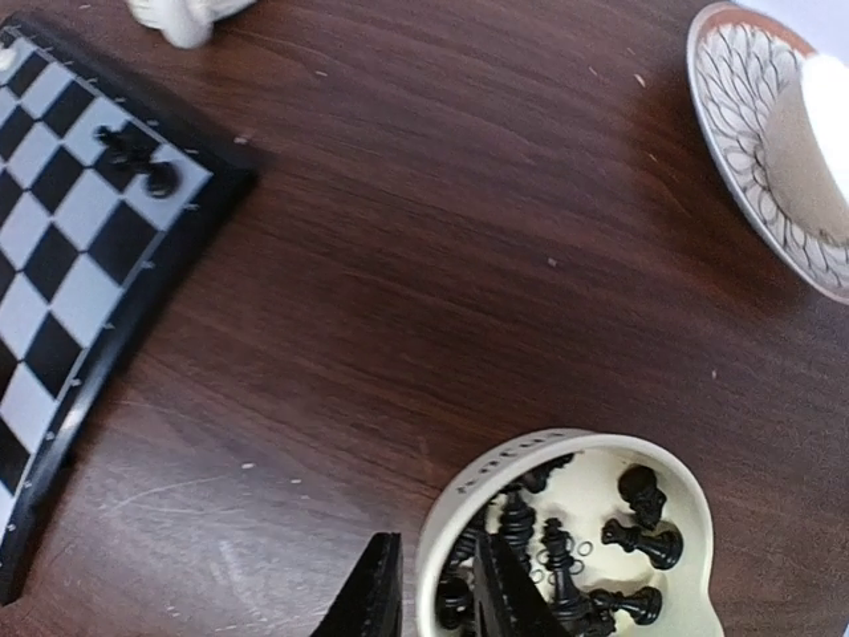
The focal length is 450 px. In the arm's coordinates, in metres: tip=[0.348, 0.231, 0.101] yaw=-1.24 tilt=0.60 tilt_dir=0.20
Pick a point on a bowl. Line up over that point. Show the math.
Bowl: pixel (581, 494)
Spot straight below the gripper: (419, 483)
Offset right in the image ≈ 0.069 m
Offset up in the image ≈ -0.008 m
Image right, in the arm's axes = (cos(yaw), sin(yaw)) = (cos(-1.24), sin(-1.24)) = (0.325, -0.946)
Image up, in the arm's axes = (-sin(yaw), cos(yaw)) = (0.946, 0.325)
Move = offset right · image right + offset up · image up = 0.069 · (0.325, -0.946) + (-0.008) · (0.946, 0.325) = (0.015, -0.068) m
Goal = tip + move = (0.348, 0.231) + (0.015, -0.068) = (0.363, 0.163) m
Distance to move = √(0.015² + (-0.068)²) = 0.070 m
Lined up to begin with (within 0.02 m)? 0.070 ≥ 0.02, so no
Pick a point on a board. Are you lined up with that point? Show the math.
Board: pixel (96, 248)
Spot straight below the gripper: (419, 483)
Offset right in the image ≈ -0.148 m
Offset up in the image ≈ 0.098 m
Image right, in the arm's axes = (cos(yaw), sin(yaw)) = (cos(-1.24), sin(-1.24)) = (0.325, -0.946)
Image up, in the arm's axes = (-sin(yaw), cos(yaw)) = (0.946, 0.325)
Move = offset right · image right + offset up · image up = -0.148 · (0.325, -0.946) + 0.098 · (0.946, 0.325) = (0.045, 0.172) m
Goal = tip + move = (0.348, 0.231) + (0.045, 0.172) = (0.393, 0.403) m
Distance to move = √(0.045² + 0.172²) = 0.178 m
Lined up (within 0.02 m)? 0.178 ≥ 0.02, so no
